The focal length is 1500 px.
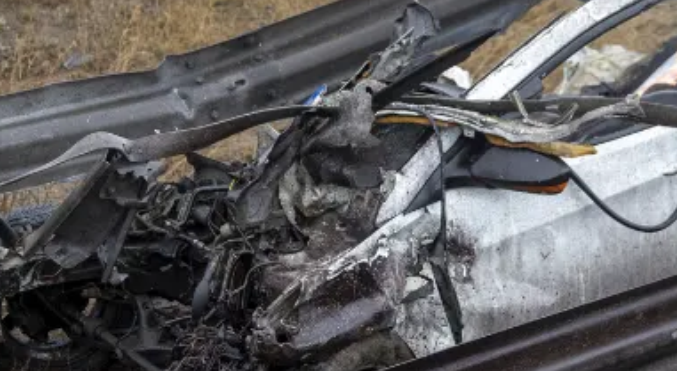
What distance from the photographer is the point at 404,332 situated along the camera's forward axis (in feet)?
16.8

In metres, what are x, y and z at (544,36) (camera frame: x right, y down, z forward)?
(0.80, -0.58, 5.76)

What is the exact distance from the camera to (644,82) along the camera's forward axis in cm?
740

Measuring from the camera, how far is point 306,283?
16.1 ft

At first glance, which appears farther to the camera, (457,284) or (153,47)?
(153,47)

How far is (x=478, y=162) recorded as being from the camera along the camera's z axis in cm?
526

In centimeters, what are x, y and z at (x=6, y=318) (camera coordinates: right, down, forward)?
(-133, 54, 621)

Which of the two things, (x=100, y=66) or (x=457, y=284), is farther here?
(x=100, y=66)

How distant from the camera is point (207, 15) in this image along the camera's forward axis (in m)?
10.3

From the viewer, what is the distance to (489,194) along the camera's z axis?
17.4 feet

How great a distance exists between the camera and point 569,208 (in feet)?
18.1

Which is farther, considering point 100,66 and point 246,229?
point 100,66

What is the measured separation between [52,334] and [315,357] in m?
2.03

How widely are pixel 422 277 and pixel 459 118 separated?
0.57m

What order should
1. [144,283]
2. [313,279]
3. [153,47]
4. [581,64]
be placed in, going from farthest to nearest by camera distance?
[153,47]
[581,64]
[144,283]
[313,279]

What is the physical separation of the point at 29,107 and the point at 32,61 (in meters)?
3.14

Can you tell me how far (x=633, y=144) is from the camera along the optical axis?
5722 millimetres

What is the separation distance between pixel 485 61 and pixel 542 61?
4122 mm

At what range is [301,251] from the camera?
5098 mm

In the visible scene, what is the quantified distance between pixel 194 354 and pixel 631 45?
6.03 meters

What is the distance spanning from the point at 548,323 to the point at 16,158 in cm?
254

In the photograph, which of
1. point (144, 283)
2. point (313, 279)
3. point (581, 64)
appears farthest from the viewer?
point (581, 64)

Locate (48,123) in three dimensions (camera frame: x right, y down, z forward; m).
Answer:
(-1.23, -0.27, 6.55)
